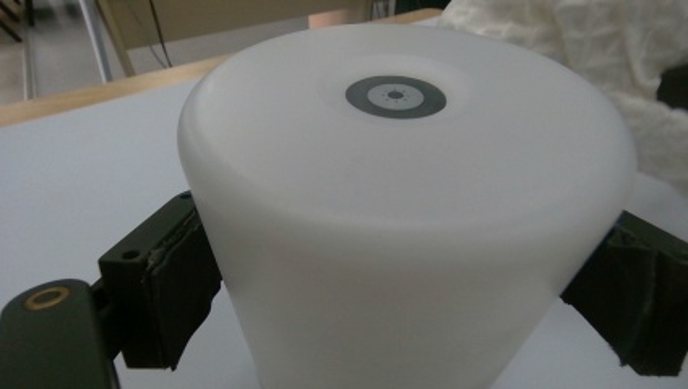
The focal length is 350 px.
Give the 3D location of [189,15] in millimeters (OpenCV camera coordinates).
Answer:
(-575, -668, 1299)

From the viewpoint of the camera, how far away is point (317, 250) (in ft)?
0.15

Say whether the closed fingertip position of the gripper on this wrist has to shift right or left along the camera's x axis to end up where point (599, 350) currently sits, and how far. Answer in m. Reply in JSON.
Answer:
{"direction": "right", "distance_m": 0.101}

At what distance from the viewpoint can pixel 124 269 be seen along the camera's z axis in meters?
0.07

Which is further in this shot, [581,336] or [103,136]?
[103,136]

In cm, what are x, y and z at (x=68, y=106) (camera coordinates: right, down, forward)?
(-26.8, -8.7, 34.1)

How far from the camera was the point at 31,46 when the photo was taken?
2.09 metres

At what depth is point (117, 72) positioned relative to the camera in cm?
146.9

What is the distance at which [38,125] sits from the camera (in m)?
0.29

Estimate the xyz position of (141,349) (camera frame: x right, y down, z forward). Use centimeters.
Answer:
(-4.1, 3.2, 7.2)

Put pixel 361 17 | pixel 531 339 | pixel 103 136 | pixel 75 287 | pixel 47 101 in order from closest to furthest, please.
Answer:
pixel 75 287
pixel 531 339
pixel 103 136
pixel 47 101
pixel 361 17

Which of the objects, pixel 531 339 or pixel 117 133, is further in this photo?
pixel 117 133

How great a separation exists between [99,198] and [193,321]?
0.19m

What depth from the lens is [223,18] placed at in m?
1.37

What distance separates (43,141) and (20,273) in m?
0.14

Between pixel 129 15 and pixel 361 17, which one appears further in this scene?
pixel 361 17

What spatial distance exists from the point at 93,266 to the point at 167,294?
0.492 feet

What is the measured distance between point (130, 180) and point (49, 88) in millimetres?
2014

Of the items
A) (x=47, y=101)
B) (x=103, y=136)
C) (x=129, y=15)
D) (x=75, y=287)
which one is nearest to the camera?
(x=75, y=287)

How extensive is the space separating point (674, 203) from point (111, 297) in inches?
11.48

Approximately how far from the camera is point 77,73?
5.955 feet

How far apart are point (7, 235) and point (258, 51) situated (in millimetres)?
220

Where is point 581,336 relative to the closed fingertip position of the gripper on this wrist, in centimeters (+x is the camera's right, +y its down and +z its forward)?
(9.7, 5.6, 4.3)

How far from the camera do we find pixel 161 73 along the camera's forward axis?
1.315 feet

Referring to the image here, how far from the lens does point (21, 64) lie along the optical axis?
1891 millimetres

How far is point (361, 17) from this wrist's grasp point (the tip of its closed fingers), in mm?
1871

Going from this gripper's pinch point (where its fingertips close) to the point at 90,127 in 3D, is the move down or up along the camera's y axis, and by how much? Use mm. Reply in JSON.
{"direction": "up", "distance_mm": 63}
